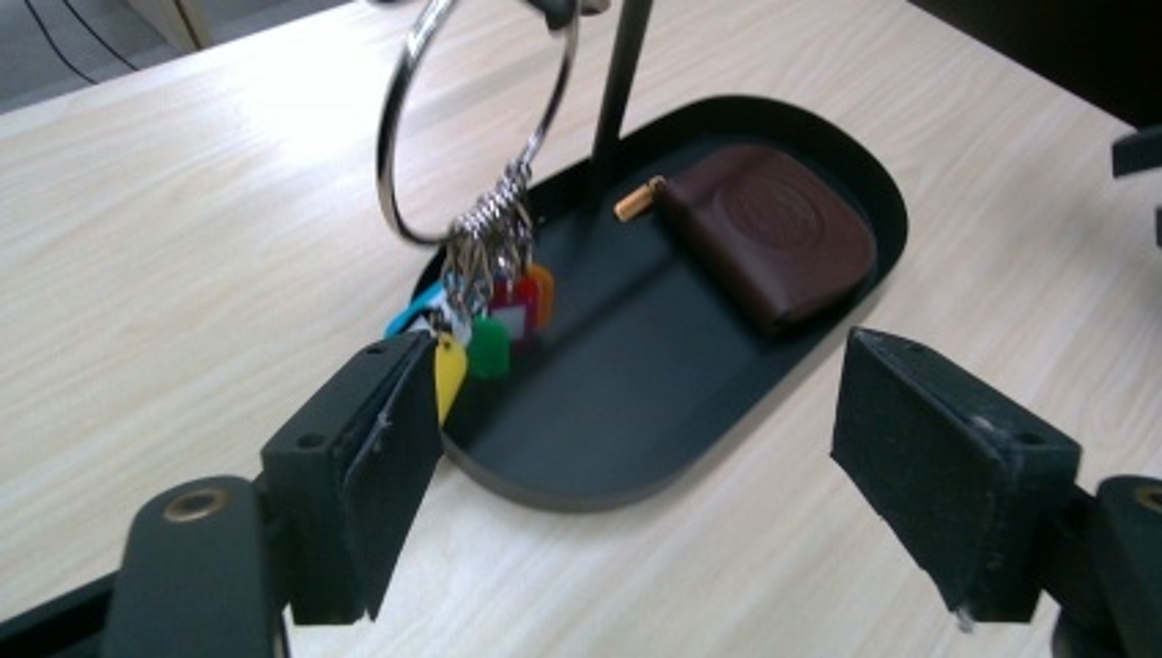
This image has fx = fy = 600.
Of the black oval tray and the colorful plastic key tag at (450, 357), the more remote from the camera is the black oval tray.
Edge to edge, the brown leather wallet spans 0.107 m.
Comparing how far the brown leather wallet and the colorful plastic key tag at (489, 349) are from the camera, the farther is the brown leather wallet.
